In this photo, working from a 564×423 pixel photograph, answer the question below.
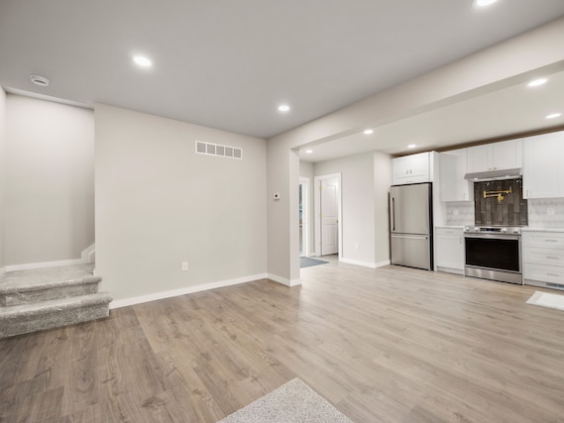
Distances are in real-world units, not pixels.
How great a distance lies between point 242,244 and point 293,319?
1869mm

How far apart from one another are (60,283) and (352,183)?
560 cm

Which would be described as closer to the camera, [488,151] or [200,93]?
[200,93]

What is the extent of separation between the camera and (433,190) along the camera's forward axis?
528 cm

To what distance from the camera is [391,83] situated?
2.71 metres

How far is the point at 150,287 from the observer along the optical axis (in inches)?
137

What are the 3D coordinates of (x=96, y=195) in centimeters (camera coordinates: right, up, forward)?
(-232, 20, 310)

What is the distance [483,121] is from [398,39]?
2.85 metres

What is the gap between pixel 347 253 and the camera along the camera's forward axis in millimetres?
6254

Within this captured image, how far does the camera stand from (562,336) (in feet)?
8.20

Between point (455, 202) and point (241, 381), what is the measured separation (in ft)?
18.6

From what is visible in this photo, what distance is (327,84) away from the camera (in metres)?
2.73

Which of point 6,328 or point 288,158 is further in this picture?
point 288,158

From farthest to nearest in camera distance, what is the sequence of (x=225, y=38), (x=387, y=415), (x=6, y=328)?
(x=6, y=328)
(x=225, y=38)
(x=387, y=415)

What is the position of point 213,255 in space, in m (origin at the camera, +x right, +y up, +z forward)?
(-1.13, -0.71, 4.11)

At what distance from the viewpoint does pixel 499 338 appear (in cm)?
247

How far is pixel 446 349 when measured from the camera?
2.28 metres

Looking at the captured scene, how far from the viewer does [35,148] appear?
3.56 meters

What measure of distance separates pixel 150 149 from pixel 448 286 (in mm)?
5079

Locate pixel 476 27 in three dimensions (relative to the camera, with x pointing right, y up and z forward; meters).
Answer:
(1.44, 1.37, 1.91)

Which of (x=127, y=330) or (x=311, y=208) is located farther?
(x=311, y=208)

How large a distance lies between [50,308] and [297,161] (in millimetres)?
3783

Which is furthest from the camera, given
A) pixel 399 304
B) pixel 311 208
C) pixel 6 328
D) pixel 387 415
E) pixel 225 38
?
pixel 311 208
